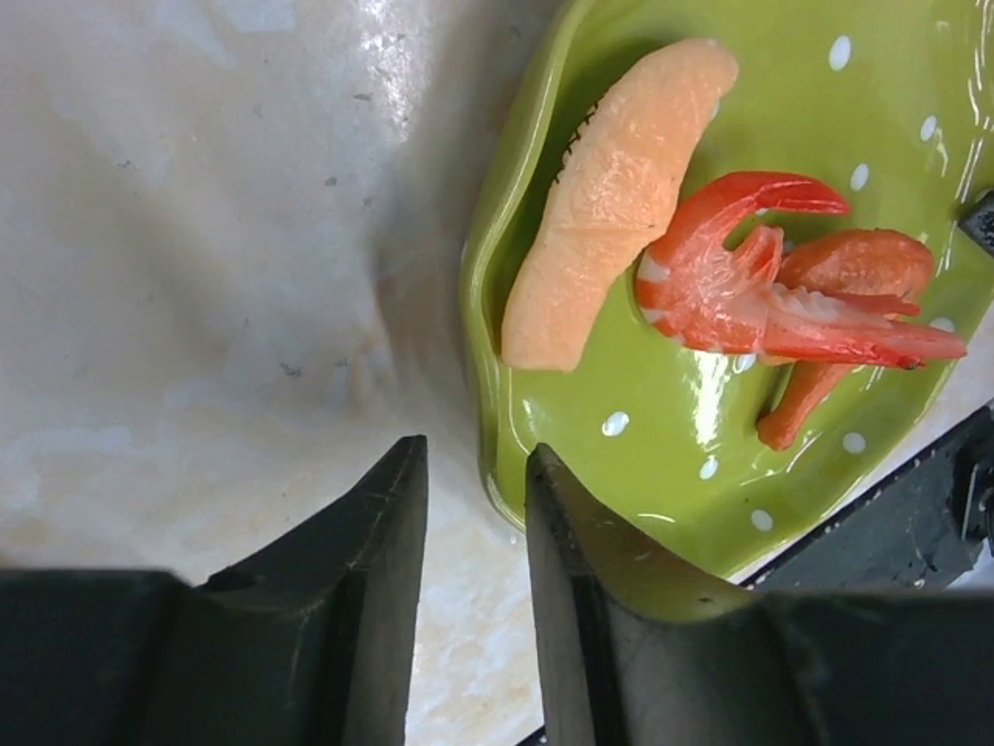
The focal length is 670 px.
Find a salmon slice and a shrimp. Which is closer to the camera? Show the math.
Salmon slice: at (612, 195), depth ≈ 13.5 cm
Shrimp: at (713, 299), depth ≈ 15.7 cm
Depths: 13.5 < 15.7
Closer: salmon slice
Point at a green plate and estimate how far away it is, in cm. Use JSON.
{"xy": [927, 112], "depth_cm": 19.0}
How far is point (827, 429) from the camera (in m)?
0.231
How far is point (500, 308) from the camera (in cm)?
14.7
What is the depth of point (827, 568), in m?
0.294
